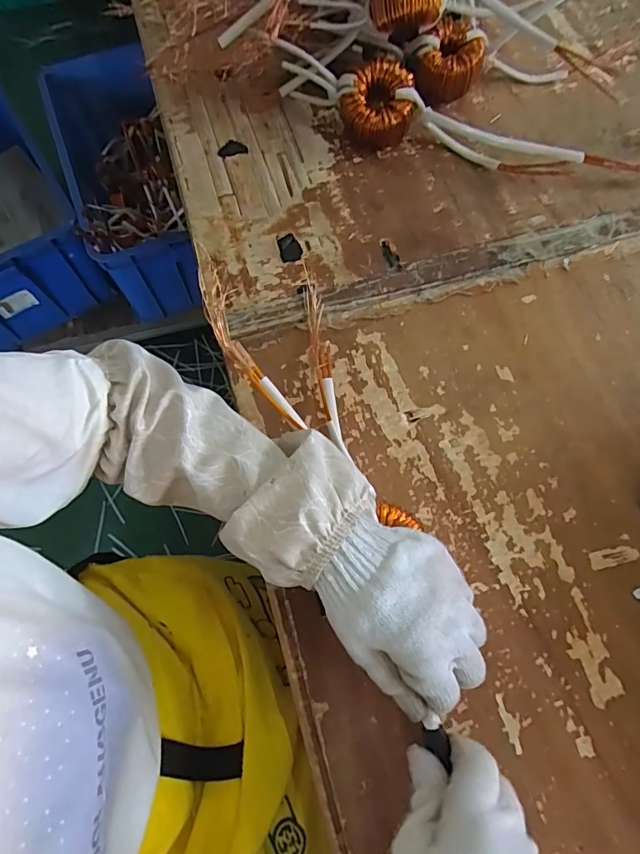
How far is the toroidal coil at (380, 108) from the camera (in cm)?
51.3
